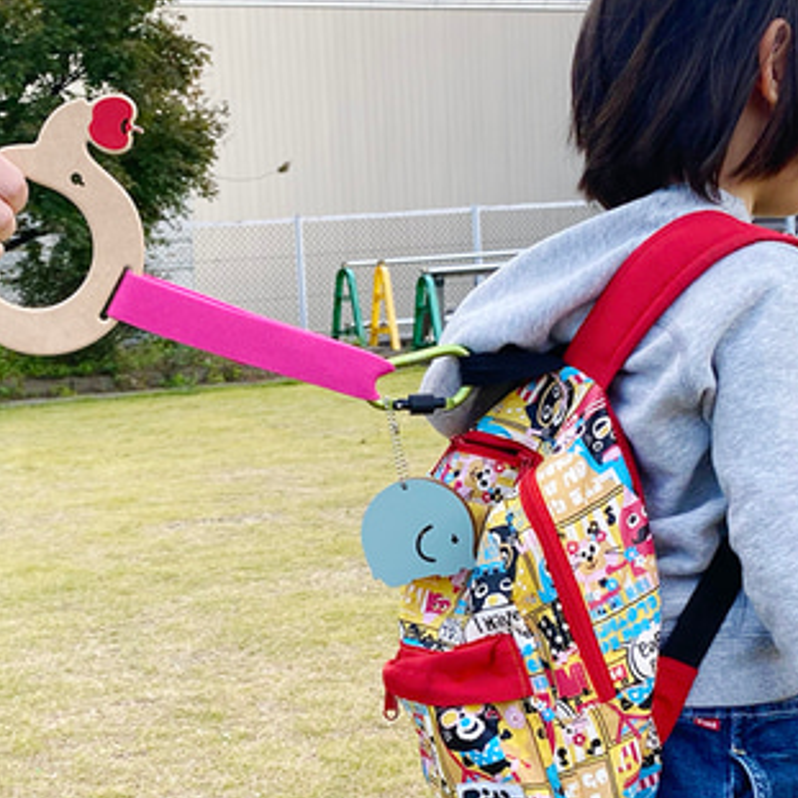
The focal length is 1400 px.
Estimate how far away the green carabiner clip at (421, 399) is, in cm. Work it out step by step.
Endpoints: (366, 402), (471, 393)
Real size ≈ 9.2 cm
Size in pixels = √((471 - 366)² + (402 - 393)²) = 105 px
Distance from the camera = focal length × real size / size in pixels = 1400 × 9.2 / 105 = 122.7 cm
